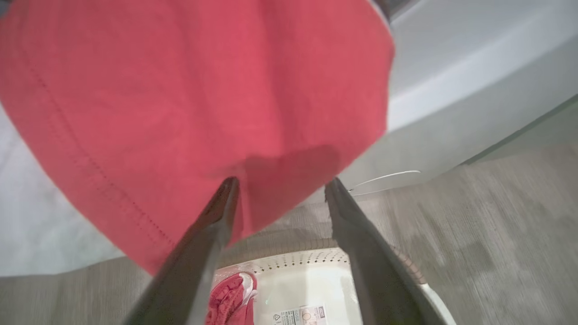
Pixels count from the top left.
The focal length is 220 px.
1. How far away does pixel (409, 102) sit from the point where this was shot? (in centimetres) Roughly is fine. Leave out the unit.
16
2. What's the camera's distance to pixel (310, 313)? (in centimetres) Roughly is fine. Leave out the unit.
34
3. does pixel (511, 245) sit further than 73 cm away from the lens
no
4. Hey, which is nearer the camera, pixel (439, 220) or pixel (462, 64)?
pixel (462, 64)
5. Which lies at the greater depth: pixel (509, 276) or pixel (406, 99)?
pixel (509, 276)
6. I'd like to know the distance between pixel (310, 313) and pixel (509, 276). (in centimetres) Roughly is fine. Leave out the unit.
37
